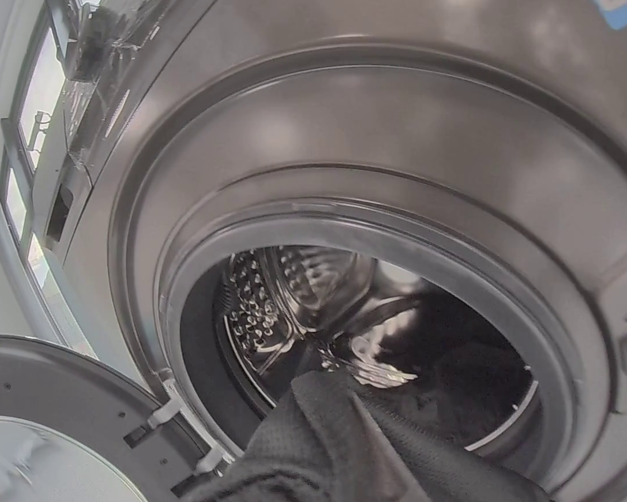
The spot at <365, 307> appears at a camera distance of 49.0 centimetres.
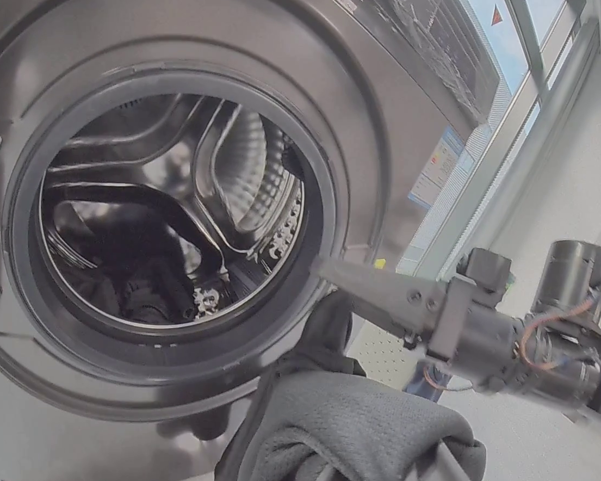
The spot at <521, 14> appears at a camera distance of 112.7 centimetres.
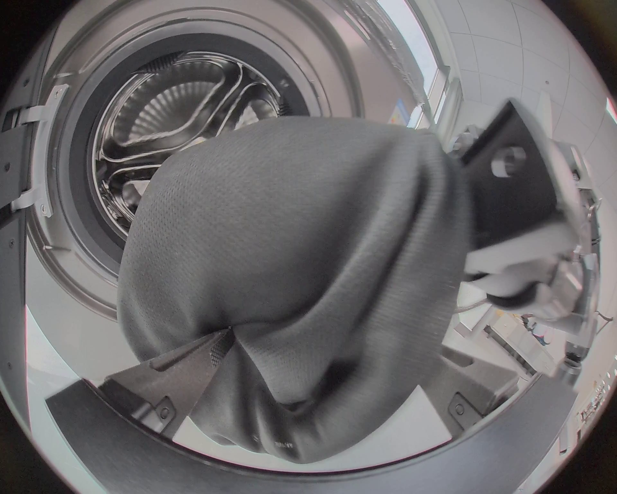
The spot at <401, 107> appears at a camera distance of 22.3 centimetres.
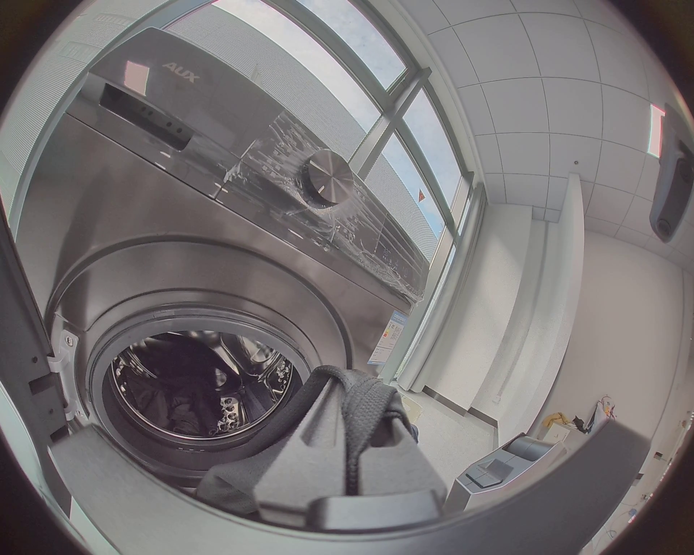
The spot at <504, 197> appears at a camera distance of 208.4 centimetres.
